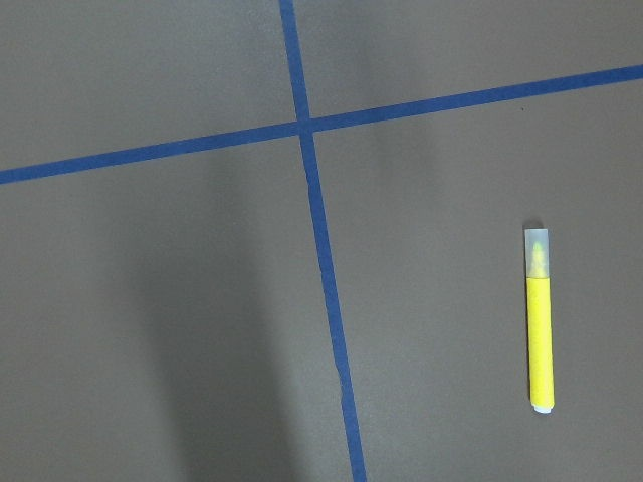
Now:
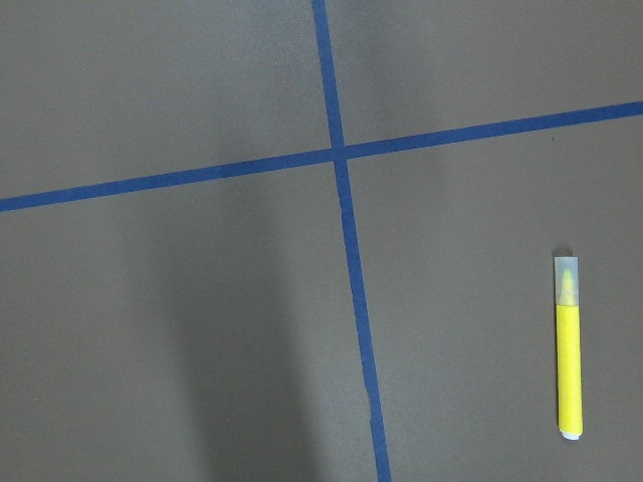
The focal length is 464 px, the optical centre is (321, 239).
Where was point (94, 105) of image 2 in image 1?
[49, 79]
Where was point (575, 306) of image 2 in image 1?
[545, 278]
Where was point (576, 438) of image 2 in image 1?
[547, 411]
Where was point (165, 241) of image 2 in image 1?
[127, 220]
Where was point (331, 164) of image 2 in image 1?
[296, 137]
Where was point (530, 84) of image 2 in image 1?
[500, 53]
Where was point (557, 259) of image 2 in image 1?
[527, 231]
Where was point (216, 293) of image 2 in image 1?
[181, 273]
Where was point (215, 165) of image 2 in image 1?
[177, 140]
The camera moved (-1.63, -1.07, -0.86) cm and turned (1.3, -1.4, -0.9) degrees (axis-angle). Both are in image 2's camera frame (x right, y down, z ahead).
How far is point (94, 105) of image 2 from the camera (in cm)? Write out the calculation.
In image 1: (49, 79)
Lens distortion: small
Corrected for the turn = (49, 79) rotated by (-1.3, 1.4, 0.9) degrees = (68, 89)
Disparity in x = 68 − 94 = -26 px
Pixels from centre = 68 − 321 = -253 px
Depth = (focal length × move right − pixels from centre × move ahead) / disparity = (464 × (-1.63) − (-253) × (-0.86)) / (-26) = (-756.32 − 217.58) / (-26) = -973.9 / (-26) = 37.5 cm
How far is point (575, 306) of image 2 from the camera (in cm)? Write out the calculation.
In image 1: (545, 278)
Lens distortion: small
Corrected for the turn = (545, 278) rotated by (-1.3, 1.4, 0.9) degrees = (559, 293)
Disparity in x = 559 − 575 = -16 px
Pixels from centre = 559 − 321 = 238 px
Depth = (focal length × move right − pixels from centre × move ahead) / disparity = (464 × (-1.63) − 238 × (-0.86)) / (-16) = (-756.32 − (-204.68)) / (-16) = -551.64 / (-16) = 34.5 cm
